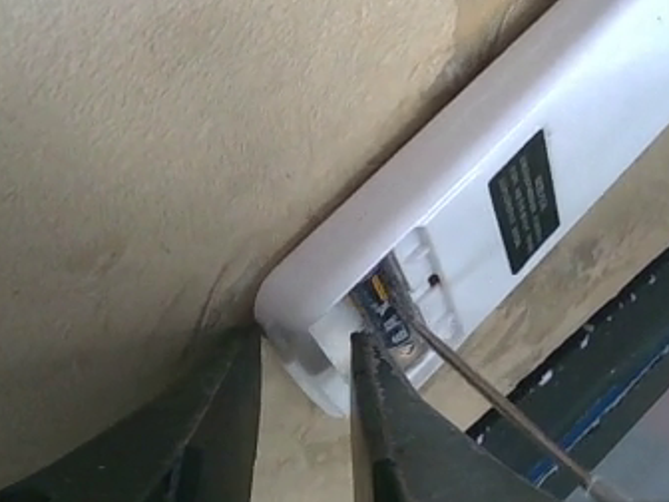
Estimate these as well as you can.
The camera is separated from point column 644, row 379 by 0.357 m.
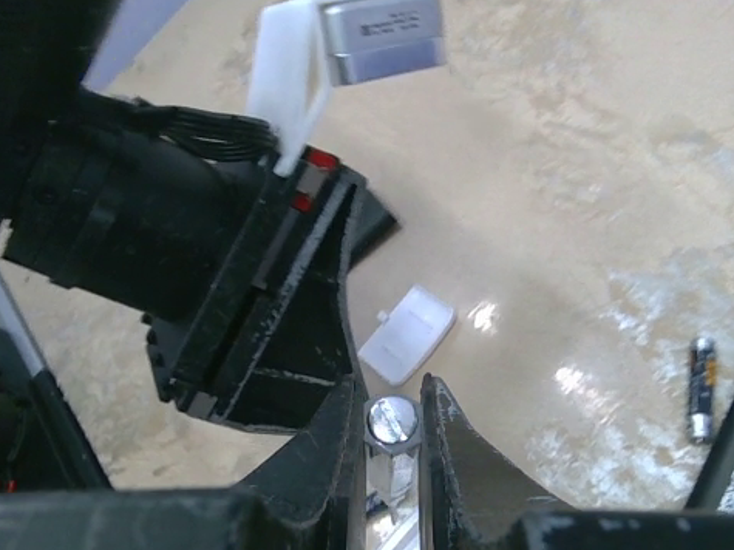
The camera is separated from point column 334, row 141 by 0.408 m.
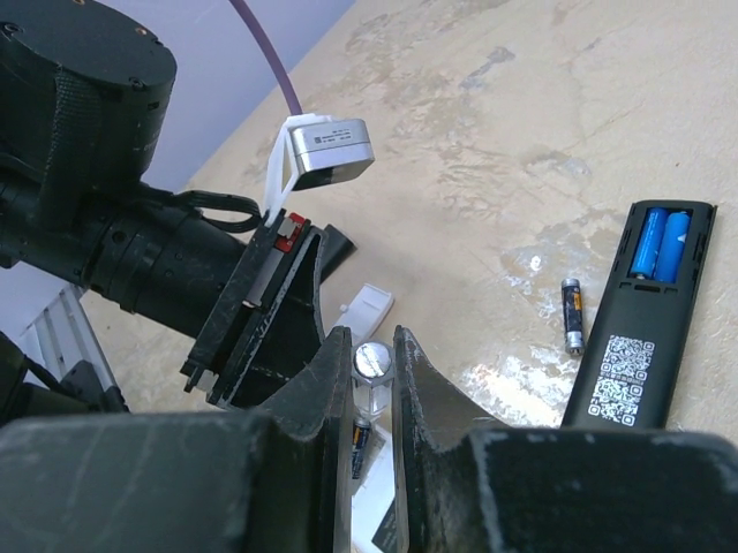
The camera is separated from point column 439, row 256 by 0.315 m.
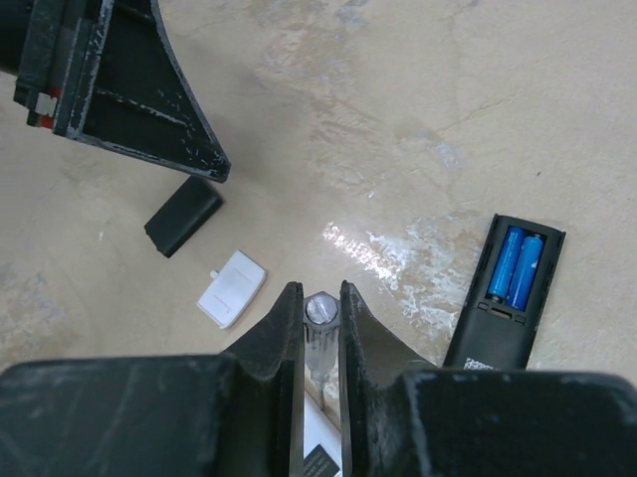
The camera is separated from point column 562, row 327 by 0.215 m.
